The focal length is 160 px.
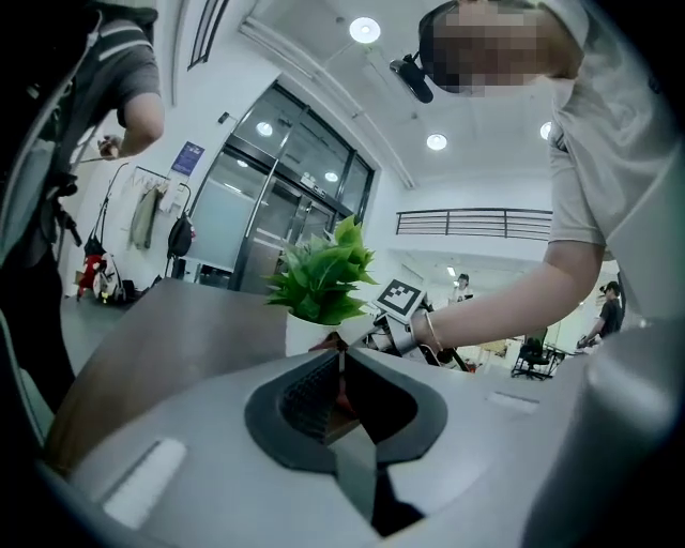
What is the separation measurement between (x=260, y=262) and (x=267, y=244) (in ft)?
1.123

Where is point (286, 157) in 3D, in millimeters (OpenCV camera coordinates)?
(-1080, -2180, 2689)

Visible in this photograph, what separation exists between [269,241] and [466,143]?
5370 millimetres

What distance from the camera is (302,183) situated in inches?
113.60

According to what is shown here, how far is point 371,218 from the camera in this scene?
4169mm

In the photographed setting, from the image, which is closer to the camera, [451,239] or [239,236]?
[239,236]

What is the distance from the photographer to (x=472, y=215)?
350.5cm

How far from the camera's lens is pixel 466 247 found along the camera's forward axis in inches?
138.36

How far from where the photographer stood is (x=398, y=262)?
554.1 cm

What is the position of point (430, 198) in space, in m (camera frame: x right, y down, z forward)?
(2.781, -2.235, 4.457)

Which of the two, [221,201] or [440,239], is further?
[440,239]

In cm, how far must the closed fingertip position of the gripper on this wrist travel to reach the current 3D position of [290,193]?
328.5

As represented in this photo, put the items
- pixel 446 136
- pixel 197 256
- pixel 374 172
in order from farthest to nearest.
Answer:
1. pixel 374 172
2. pixel 446 136
3. pixel 197 256

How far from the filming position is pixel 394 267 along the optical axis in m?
5.334

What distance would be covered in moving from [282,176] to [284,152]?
540 mm

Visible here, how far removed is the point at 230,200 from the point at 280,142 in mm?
1528

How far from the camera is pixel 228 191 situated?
83.12 inches

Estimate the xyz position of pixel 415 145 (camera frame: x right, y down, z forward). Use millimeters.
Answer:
(2099, -3552, 3688)

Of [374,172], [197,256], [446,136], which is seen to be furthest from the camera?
[374,172]

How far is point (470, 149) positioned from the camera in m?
3.045

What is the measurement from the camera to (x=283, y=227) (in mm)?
2869

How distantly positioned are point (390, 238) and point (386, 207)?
0.963m

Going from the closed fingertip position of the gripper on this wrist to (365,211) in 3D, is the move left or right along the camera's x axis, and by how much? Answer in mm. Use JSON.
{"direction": "right", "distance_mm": 647}

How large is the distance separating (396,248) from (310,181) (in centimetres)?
317.5

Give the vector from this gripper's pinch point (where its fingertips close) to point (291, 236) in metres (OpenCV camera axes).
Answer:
(-0.975, -0.705, 2.894)

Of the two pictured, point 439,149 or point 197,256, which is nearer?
point 197,256
